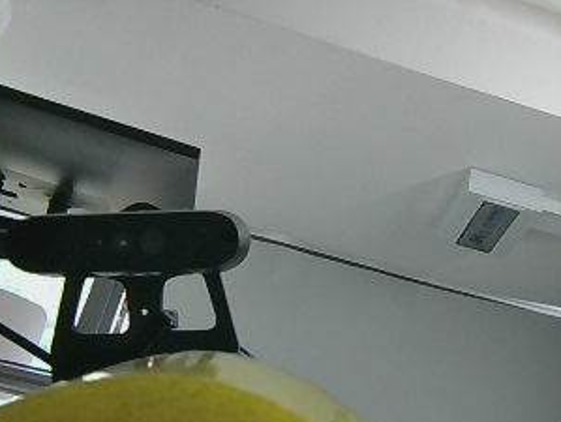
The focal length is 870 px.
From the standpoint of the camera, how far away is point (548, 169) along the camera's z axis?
2.598 metres

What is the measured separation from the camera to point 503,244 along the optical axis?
283.4 centimetres

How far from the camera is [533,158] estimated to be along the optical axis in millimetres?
2572

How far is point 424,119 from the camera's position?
8.258 ft

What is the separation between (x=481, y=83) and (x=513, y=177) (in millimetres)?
392

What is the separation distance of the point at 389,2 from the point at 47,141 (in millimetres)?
1720

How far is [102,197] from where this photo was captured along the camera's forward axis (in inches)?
41.90

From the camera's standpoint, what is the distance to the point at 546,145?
8.260 feet

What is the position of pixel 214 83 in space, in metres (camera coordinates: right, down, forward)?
(-0.185, -0.365, 2.562)

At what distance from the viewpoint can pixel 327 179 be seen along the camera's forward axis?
9.242 ft

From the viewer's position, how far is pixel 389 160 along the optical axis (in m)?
2.696

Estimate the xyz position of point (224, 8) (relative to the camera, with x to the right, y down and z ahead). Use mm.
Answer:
(-143, -528, 2336)

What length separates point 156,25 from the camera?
7.972ft

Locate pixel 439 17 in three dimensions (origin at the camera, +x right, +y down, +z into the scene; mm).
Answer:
(457, -554, 2495)
